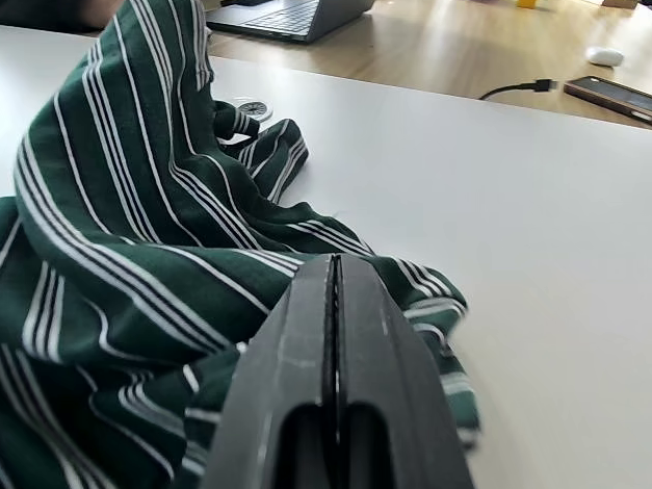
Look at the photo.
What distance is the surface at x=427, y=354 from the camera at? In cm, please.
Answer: 6.1 cm
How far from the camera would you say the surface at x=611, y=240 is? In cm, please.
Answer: 20.1 cm
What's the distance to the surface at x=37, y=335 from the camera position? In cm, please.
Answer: 12.1 cm
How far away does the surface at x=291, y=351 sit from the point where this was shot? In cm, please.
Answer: 6.1 cm
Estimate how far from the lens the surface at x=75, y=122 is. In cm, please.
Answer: 16.4 cm
